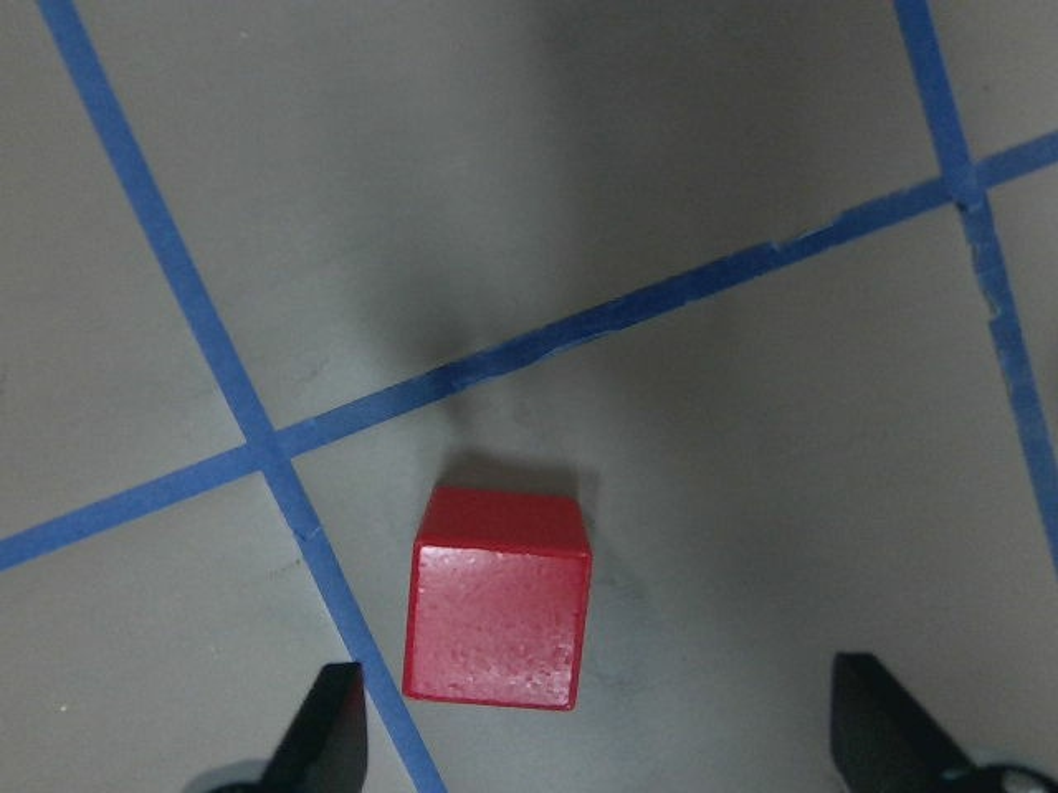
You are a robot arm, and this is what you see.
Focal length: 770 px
Q: Edge to edge, how wide is the red block at (501, 565), in mm?
A: 48 millimetres
